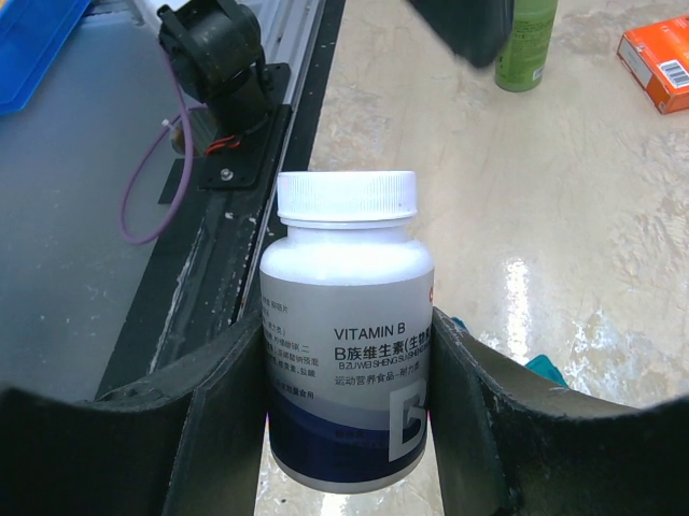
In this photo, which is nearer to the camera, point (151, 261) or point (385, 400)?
point (385, 400)

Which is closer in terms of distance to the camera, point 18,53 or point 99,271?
point 99,271

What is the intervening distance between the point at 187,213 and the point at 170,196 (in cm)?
3.8

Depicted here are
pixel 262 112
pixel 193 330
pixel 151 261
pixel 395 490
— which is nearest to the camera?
pixel 395 490

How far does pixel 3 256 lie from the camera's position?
48.3 centimetres

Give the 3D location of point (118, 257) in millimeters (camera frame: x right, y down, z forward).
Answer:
(-248, -7, 445)

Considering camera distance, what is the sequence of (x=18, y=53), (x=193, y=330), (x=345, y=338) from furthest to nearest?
(x=18, y=53)
(x=193, y=330)
(x=345, y=338)

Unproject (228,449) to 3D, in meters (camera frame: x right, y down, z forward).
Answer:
(-0.026, 0.039, 0.089)

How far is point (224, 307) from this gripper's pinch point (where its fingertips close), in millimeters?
272

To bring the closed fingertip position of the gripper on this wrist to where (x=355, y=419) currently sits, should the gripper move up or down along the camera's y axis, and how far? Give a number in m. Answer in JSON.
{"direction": "down", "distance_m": 0.022}

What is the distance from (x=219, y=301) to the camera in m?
0.40

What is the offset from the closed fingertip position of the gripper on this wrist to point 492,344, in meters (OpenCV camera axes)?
(0.110, 0.045, 0.181)

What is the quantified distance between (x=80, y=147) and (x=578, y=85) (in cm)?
60.4

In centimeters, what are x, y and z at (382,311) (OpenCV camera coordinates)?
(0.7, 1.1, 10.3)

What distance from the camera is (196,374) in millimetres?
85

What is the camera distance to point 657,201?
35.7cm

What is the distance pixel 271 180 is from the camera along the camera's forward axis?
0.46 m

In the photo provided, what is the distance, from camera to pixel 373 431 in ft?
0.36

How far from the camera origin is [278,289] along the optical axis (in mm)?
107

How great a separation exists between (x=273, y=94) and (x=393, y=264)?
1.552 feet

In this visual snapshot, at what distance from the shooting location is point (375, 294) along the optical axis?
0.333 feet

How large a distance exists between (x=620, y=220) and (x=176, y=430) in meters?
0.39

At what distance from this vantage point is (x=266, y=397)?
0.12m

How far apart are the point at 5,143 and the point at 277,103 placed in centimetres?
40.8

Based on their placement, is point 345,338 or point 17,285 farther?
point 17,285

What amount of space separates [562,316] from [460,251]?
0.10 m

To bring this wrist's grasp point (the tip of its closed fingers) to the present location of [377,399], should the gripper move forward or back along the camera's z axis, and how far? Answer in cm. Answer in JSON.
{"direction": "back", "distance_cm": 4.2}
